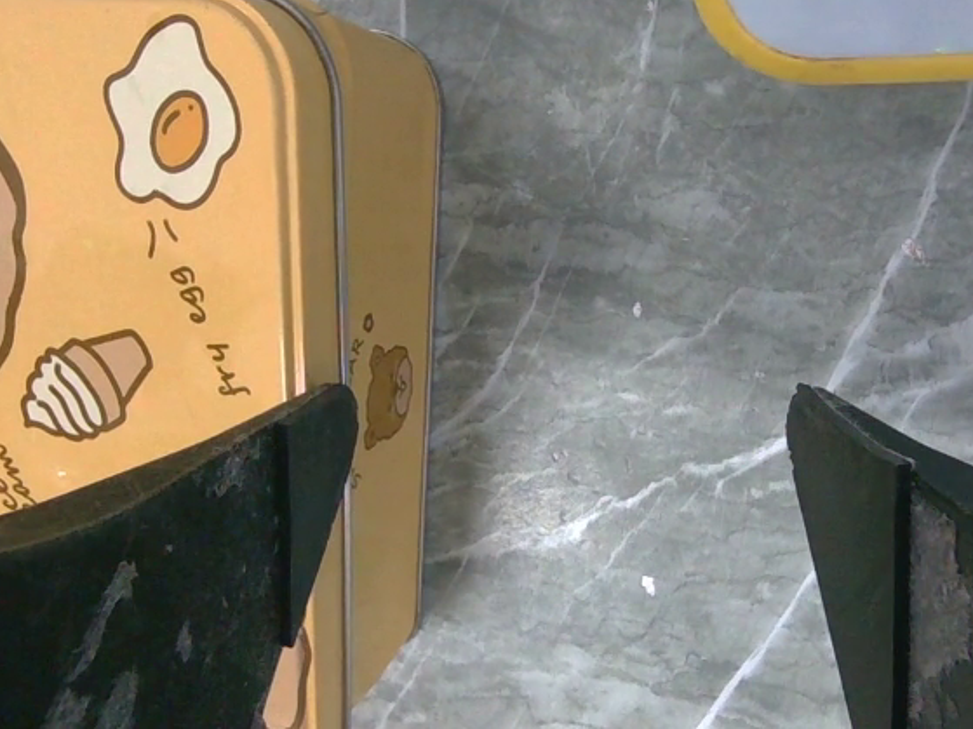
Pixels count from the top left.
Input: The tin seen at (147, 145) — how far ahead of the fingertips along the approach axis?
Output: 32 millimetres
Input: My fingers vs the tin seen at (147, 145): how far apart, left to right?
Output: 79 millimetres to the left
